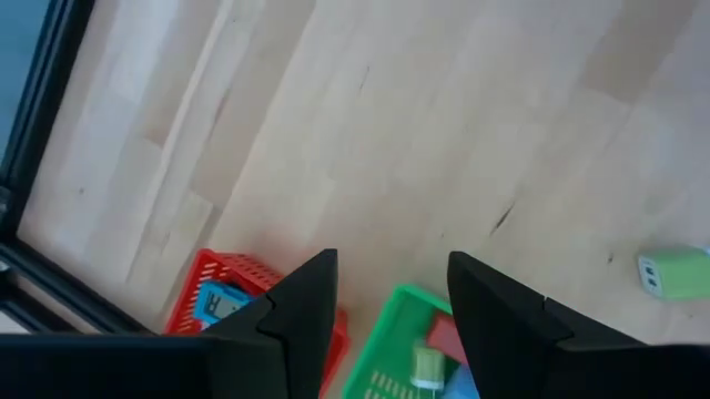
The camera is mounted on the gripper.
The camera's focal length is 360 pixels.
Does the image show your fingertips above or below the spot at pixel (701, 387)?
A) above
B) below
A)
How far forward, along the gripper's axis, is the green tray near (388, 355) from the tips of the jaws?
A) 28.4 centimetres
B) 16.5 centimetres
B)
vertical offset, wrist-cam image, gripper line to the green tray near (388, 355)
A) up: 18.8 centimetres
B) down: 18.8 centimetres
B)
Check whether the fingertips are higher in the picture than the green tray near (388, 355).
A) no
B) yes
B)
